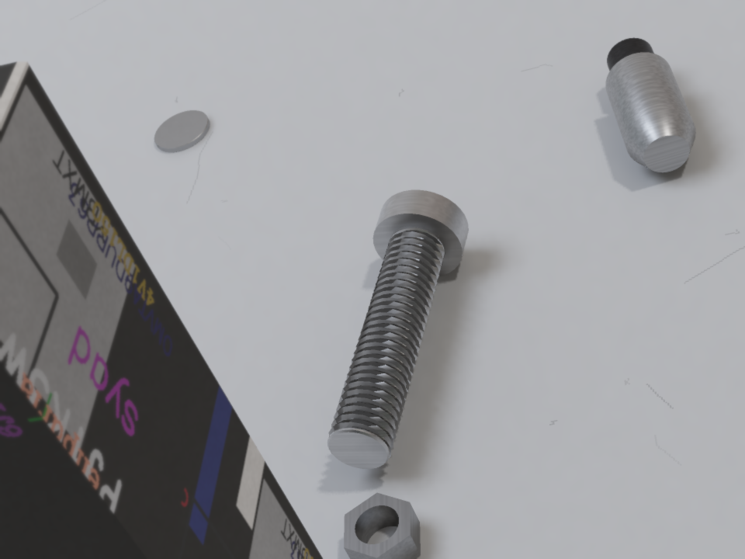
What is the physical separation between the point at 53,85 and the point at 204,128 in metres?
0.088

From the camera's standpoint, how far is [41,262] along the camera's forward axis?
0.575 feet

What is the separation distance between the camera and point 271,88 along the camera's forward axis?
0.485 metres

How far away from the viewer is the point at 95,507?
7.17 inches

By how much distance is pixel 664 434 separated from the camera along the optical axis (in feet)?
1.086

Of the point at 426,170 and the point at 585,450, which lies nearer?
the point at 585,450

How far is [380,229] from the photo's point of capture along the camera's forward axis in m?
0.384

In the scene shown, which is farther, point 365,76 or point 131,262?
point 365,76

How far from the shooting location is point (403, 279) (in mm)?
367

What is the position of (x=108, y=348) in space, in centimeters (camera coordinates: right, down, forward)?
(-3.5, 0.9, 18.8)

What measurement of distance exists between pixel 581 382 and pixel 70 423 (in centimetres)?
19.6

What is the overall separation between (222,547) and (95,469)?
1.53 inches

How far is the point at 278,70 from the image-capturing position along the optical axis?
1.614 ft

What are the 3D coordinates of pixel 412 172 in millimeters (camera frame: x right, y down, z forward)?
(12, -32, 429)

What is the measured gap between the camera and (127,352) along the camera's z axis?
0.193m

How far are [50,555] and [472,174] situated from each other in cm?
24.9

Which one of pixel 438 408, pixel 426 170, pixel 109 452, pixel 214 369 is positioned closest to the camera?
pixel 109 452
